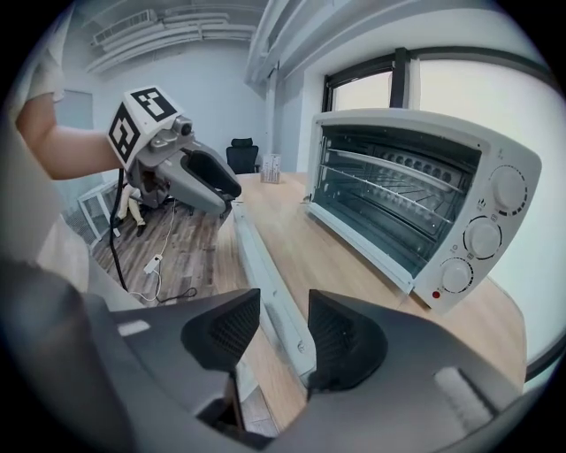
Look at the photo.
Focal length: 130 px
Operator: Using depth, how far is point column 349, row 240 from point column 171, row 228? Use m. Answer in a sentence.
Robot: The straight-line distance between point column 349, row 240 and point column 171, row 228 is 2.03 m.
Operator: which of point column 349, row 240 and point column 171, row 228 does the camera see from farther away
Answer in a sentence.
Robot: Of point column 349, row 240 and point column 171, row 228, the one sitting further away is point column 171, row 228.
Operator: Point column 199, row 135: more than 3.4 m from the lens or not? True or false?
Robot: false
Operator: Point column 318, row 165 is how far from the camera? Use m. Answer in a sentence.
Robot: Point column 318, row 165 sits 0.34 m from the camera.
